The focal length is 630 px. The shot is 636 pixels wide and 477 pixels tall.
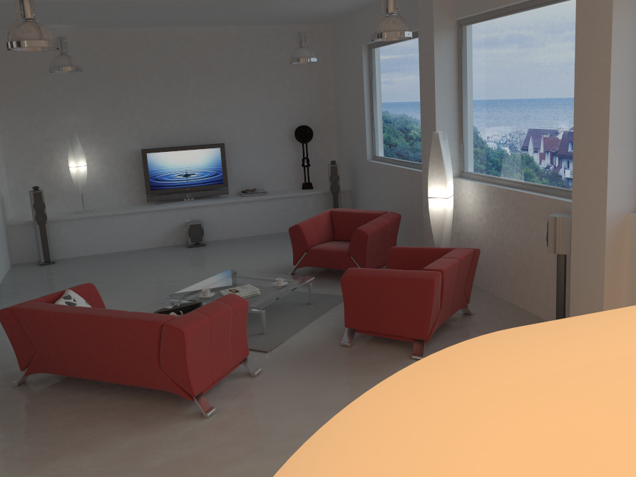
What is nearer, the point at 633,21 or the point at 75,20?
the point at 633,21

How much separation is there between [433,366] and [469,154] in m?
6.46

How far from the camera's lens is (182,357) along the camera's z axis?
4.48 metres

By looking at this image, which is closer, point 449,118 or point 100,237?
point 449,118

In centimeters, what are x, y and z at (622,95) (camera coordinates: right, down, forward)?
(227, -107, 466)

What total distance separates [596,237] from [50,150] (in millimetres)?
8407

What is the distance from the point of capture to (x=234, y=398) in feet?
16.0

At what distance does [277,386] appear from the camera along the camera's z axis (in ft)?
16.5

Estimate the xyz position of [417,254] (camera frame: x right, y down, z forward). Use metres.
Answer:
(0.99, 0.16, 6.27)

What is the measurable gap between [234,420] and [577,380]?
3.82m

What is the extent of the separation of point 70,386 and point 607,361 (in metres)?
5.02

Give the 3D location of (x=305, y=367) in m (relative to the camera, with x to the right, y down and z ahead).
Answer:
(-0.10, 1.08, 5.35)

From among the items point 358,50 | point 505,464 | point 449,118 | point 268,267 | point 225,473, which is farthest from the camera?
point 358,50

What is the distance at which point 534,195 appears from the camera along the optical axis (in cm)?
600

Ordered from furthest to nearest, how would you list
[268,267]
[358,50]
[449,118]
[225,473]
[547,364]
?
1. [358,50]
2. [268,267]
3. [449,118]
4. [225,473]
5. [547,364]

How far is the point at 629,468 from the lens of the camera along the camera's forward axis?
787 millimetres

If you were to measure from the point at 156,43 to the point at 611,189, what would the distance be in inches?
310

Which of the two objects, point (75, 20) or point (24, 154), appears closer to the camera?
point (75, 20)

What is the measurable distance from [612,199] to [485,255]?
2279 millimetres

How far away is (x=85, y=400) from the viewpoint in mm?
5003

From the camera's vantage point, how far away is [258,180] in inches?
441

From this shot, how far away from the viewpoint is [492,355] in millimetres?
1135

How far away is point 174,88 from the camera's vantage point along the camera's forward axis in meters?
10.5
